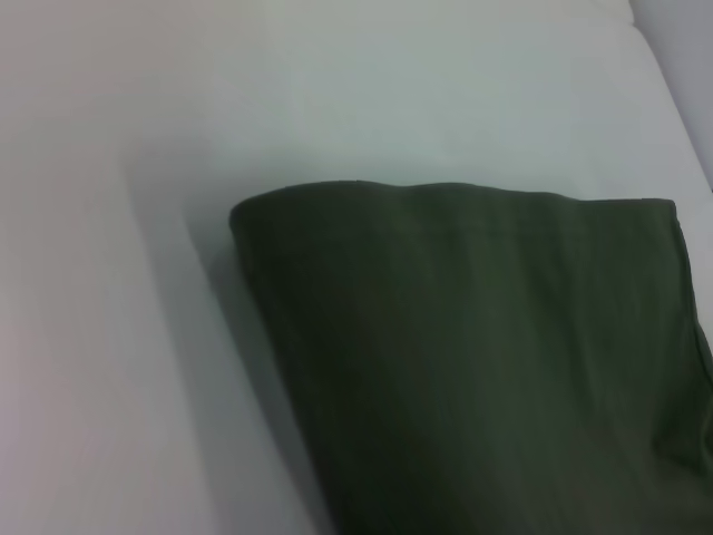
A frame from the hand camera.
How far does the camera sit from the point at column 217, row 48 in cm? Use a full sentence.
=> Measured from the camera, the point at column 217, row 48 is 23.4 centimetres away.
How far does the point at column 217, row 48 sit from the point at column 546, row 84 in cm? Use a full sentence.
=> Going straight from the point at column 546, row 84 to the point at column 217, row 48 covers 27.7 centimetres.
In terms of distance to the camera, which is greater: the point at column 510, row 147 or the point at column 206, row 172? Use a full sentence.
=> Of the point at column 510, row 147 and the point at column 206, row 172, the one with the larger depth is the point at column 510, row 147.
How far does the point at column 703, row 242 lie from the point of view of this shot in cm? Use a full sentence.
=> The image puts the point at column 703, row 242 at a depth of 57.4 centimetres.
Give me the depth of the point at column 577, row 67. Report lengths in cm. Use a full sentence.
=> The point at column 577, row 67 has a depth from the camera of 50.2 centimetres.
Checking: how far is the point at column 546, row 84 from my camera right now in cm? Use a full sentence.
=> The point at column 546, row 84 lies at roughly 44.5 centimetres from the camera.
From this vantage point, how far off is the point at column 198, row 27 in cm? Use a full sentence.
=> The camera sees the point at column 198, row 27 at a depth of 23.1 centimetres.
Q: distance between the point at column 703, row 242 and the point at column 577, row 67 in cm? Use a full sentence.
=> The distance separating the point at column 703, row 242 and the point at column 577, row 67 is roughly 19.4 centimetres.
